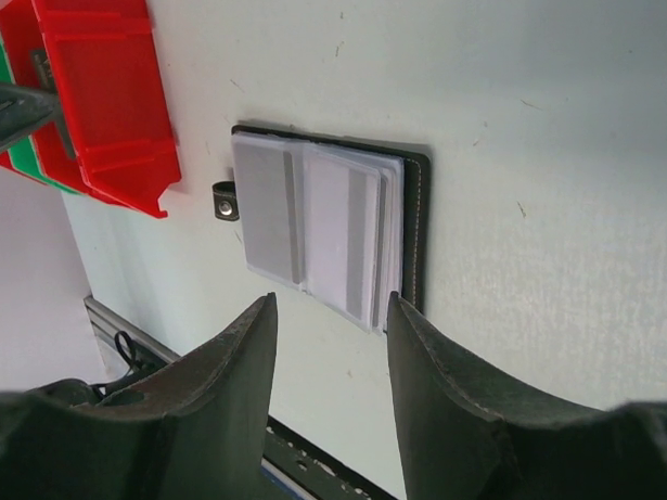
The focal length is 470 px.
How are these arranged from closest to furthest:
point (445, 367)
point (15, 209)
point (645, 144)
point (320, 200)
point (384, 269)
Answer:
point (445, 367), point (645, 144), point (384, 269), point (320, 200), point (15, 209)

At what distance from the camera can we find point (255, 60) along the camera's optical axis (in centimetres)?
28.1

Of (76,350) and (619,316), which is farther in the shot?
(76,350)

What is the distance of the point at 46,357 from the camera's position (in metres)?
0.784

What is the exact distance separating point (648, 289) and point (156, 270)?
0.465m

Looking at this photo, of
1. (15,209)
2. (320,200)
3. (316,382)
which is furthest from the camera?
(15,209)

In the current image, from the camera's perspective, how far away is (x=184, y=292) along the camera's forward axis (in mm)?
474

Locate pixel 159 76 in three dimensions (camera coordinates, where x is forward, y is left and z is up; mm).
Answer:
(371, 138, 138)

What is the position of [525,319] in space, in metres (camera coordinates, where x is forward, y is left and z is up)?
(0.202, -0.083, -0.030)

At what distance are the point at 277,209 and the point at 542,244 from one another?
159mm

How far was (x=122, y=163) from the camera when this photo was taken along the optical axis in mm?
352

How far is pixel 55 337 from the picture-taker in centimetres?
79.0

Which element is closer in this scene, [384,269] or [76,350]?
[384,269]

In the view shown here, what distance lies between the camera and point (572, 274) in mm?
181

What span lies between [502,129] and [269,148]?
0.140m

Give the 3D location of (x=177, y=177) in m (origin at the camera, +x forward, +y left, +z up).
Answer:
(0.395, 0.132, 0.061)

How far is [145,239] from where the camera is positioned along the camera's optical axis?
20.04 inches

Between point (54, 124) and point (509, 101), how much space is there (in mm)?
368

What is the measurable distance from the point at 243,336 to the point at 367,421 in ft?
0.762

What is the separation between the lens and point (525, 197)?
185 millimetres

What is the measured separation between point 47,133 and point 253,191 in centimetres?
23.4

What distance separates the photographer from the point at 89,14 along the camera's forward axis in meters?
0.322

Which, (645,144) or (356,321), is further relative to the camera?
(356,321)
